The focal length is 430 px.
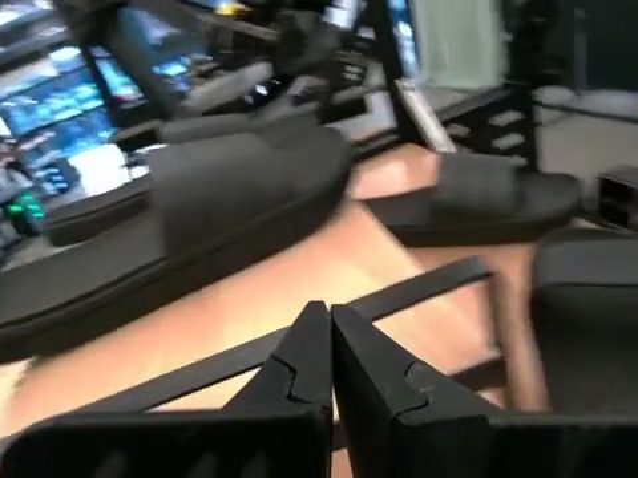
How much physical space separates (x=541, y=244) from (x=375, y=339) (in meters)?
0.301

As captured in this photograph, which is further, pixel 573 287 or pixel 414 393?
pixel 573 287

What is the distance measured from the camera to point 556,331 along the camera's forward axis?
274mm

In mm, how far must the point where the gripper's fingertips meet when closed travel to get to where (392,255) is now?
111

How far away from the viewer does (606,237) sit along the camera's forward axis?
31.7 cm

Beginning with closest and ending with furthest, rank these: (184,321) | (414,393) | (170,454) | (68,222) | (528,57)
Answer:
(170,454) → (414,393) → (184,321) → (68,222) → (528,57)

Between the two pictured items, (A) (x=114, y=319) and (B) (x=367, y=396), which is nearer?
(B) (x=367, y=396)

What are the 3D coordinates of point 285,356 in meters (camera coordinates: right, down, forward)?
(-0.006, 0.020, 0.074)

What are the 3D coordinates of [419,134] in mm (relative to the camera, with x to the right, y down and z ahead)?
(173, -182, 765)

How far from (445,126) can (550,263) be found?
564 mm

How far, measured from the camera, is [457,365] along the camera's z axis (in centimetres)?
16.4

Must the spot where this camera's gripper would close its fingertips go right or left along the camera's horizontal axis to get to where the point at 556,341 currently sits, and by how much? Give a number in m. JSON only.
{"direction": "right", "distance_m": 0.142}

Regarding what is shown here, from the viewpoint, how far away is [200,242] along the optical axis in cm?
23.9

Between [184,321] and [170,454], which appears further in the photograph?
[184,321]

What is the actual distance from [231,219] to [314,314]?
0.155 metres

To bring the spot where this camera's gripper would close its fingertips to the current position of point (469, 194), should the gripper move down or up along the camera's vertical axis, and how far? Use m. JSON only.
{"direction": "up", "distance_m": 0.065}

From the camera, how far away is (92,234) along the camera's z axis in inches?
13.67

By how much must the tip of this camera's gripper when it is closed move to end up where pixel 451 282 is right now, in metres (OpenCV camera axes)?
(0.034, -0.008, 0.015)

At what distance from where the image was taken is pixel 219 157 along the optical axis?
255 millimetres

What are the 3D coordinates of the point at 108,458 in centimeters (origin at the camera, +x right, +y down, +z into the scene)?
(-1.7, 1.8, 3.4)

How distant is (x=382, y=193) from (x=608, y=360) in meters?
0.421

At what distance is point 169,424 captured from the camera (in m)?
0.034

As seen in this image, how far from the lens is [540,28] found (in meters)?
0.757

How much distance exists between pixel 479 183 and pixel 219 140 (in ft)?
0.941

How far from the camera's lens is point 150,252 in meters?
0.247

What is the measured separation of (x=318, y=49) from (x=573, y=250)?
0.312 meters

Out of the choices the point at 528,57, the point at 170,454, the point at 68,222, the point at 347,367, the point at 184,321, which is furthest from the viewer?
the point at 528,57
